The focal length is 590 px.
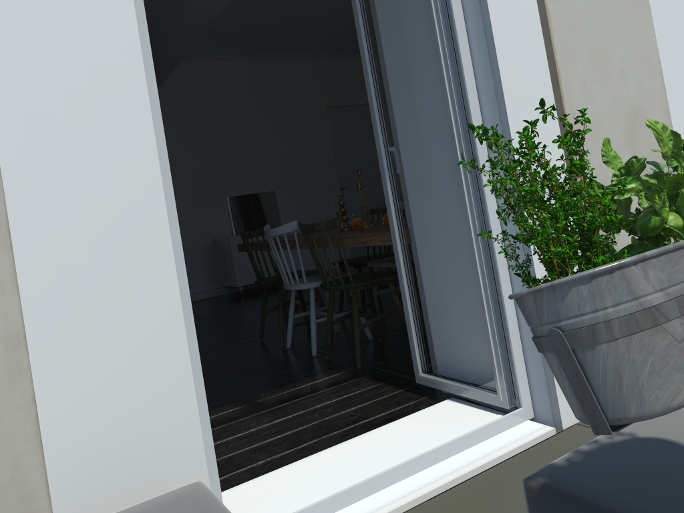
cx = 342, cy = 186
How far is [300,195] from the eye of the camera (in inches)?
327

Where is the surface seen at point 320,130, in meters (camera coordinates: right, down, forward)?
(-0.32, -0.81, 8.58)

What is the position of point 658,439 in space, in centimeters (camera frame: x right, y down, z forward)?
(57, 46, 106)

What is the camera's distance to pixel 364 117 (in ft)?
29.7

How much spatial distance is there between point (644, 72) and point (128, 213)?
202 cm

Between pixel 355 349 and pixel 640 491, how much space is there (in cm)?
275

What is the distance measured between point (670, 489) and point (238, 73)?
766 centimetres

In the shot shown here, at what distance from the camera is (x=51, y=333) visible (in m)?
1.27

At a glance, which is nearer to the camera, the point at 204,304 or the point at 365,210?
the point at 365,210

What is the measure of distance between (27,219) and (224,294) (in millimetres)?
6473

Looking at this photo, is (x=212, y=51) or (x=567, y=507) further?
(x=212, y=51)

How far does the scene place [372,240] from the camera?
300cm

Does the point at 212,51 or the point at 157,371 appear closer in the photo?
the point at 157,371

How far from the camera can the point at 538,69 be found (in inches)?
85.0

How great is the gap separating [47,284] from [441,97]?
16.0 m

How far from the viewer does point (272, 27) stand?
696 cm

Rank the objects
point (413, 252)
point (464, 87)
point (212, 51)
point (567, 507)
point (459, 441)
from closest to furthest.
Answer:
point (567, 507) → point (459, 441) → point (464, 87) → point (212, 51) → point (413, 252)

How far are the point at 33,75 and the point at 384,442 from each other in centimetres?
165

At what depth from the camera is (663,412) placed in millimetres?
581

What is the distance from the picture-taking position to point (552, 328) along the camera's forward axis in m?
0.63

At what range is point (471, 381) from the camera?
14.7 metres

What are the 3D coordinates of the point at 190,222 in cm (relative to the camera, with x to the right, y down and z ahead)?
(-192, 45, 748)

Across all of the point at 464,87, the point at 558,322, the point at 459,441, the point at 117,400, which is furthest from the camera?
the point at 464,87
